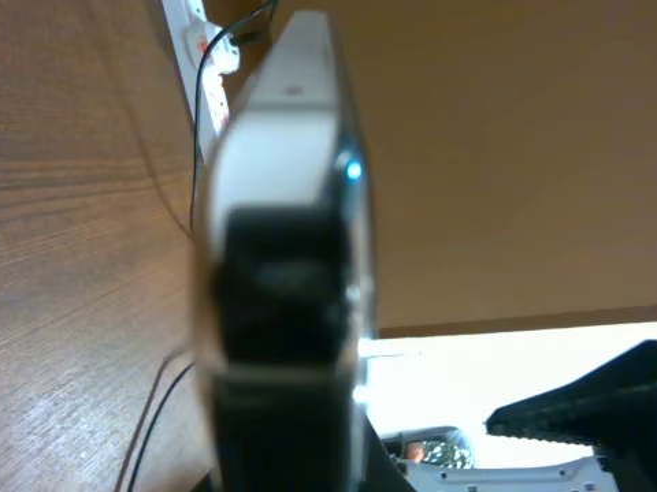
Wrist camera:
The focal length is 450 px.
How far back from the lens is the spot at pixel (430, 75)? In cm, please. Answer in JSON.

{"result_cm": 81.3}

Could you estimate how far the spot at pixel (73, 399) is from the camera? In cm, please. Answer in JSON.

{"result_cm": 28.6}

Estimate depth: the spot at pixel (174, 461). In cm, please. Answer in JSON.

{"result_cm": 37.5}

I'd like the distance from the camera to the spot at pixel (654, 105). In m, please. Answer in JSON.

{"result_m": 0.746}

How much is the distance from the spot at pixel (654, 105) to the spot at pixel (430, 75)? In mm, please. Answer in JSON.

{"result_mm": 372}

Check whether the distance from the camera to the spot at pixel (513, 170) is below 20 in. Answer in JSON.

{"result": false}

